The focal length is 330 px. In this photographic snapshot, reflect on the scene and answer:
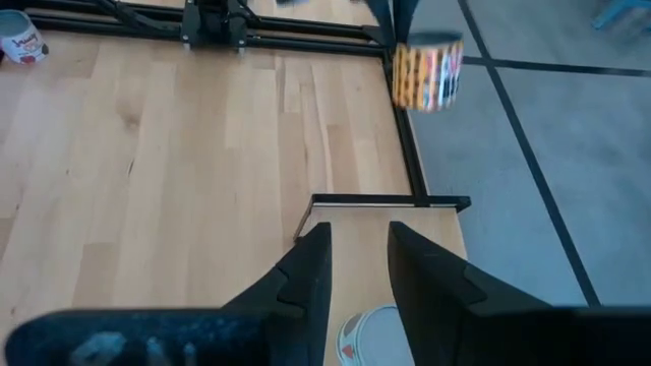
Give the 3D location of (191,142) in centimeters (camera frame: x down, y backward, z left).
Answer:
(-6.7, -57.0, 22.9)

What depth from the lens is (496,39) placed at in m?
2.346

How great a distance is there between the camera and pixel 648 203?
1.896m

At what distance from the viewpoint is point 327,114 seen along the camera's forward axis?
2.145 ft

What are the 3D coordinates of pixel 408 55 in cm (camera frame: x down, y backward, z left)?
(-11.2, -29.3, -7.6)

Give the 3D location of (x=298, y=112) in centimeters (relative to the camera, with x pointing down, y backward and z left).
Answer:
(-13.4, -64.3, 4.9)

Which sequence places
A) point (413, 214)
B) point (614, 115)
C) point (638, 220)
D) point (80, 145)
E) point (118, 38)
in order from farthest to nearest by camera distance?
point (614, 115) → point (638, 220) → point (118, 38) → point (80, 145) → point (413, 214)

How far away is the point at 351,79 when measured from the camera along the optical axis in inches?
27.90

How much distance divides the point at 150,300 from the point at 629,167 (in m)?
2.634

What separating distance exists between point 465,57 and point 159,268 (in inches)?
89.79

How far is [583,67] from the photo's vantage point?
2382 mm

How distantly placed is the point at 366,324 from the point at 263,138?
0.408 metres

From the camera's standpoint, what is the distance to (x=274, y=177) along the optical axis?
0.572m

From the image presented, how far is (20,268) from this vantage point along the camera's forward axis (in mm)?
438

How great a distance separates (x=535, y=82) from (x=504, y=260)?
1.356 meters

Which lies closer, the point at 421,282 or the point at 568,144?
the point at 421,282

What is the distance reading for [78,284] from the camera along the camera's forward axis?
444 millimetres

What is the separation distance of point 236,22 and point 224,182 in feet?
1.153

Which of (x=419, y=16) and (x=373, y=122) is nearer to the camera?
(x=373, y=122)

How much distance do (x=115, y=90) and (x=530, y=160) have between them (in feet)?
6.648

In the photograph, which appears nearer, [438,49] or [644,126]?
[438,49]

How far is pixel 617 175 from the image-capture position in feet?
6.406

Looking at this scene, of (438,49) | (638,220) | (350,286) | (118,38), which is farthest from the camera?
(638,220)
